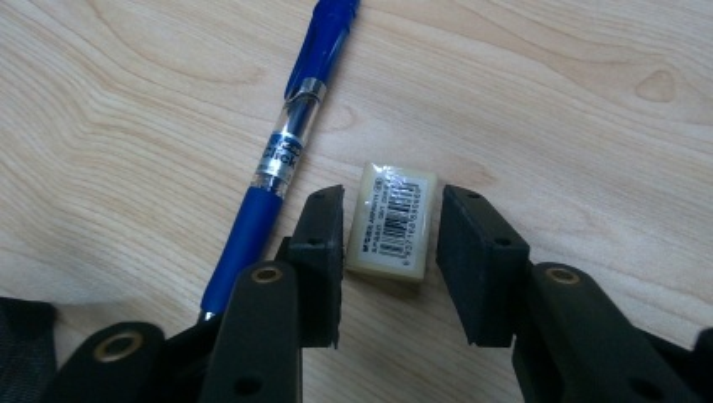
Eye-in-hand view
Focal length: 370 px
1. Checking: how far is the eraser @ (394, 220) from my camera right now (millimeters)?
That's 104 millimeters.
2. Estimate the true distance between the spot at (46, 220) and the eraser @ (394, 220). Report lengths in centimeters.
Around 12.0 centimeters, point to point.
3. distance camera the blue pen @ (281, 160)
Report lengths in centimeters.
11.6 centimeters.
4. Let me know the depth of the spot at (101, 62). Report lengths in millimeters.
147 millimeters or so.
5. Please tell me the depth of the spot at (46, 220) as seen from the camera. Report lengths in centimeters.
About 12.6 centimeters from the camera.
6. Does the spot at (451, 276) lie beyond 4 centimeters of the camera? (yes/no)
yes
